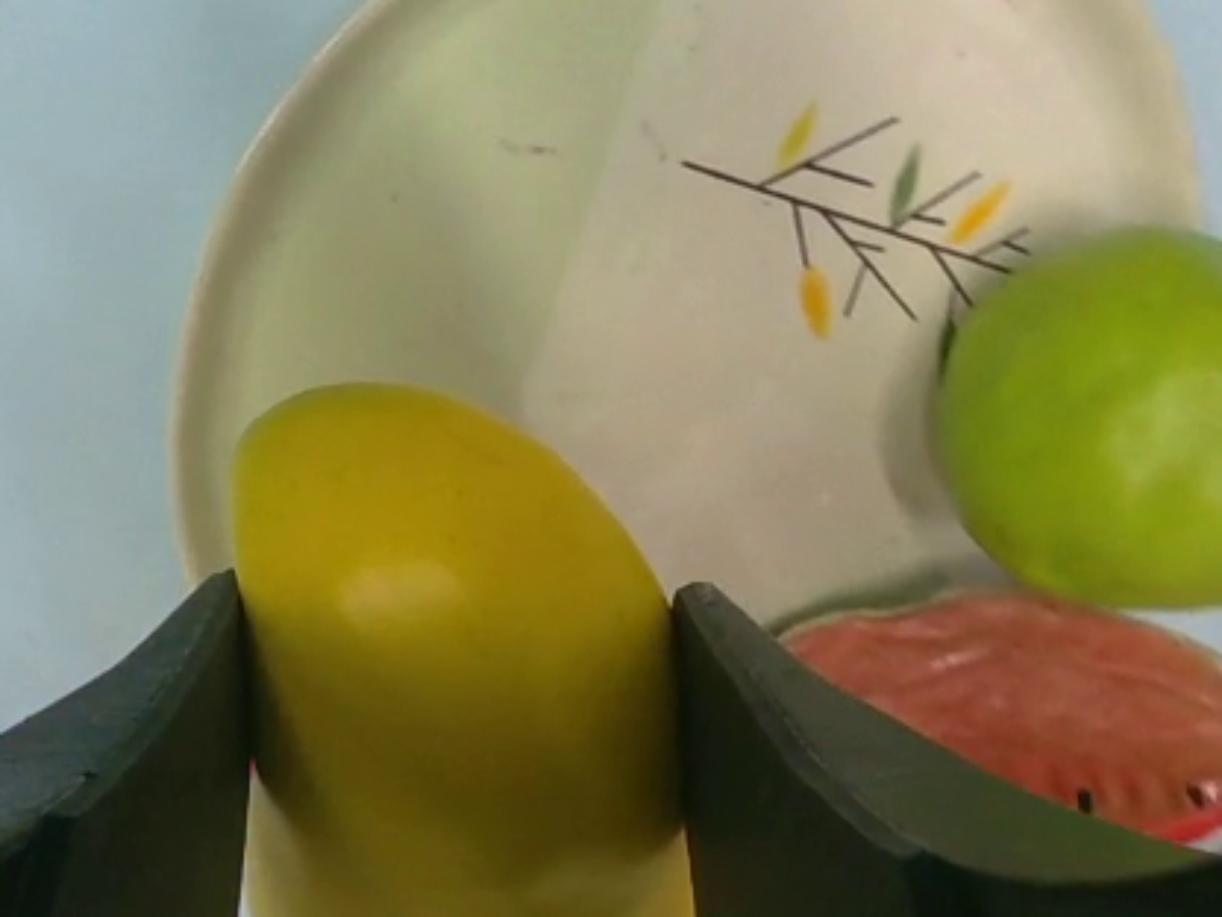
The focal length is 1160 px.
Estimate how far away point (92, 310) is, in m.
0.195
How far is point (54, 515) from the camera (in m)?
0.211
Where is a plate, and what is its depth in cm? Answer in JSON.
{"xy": [653, 177], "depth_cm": 20.2}
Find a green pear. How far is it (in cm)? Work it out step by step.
Position in the image: (1167, 436)
Endpoints: (1168, 608), (1177, 232)
Size in the image = √((1177 − 1168)² + (608 − 232)²) = 376 px
Actual size ≈ 6.5 cm
Depth = focal length × actual size ÷ size in the image = 1160 × 6.5 ÷ 376 = 20.1 cm
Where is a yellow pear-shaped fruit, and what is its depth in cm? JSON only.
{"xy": [462, 859], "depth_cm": 12.5}
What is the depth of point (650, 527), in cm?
23.5
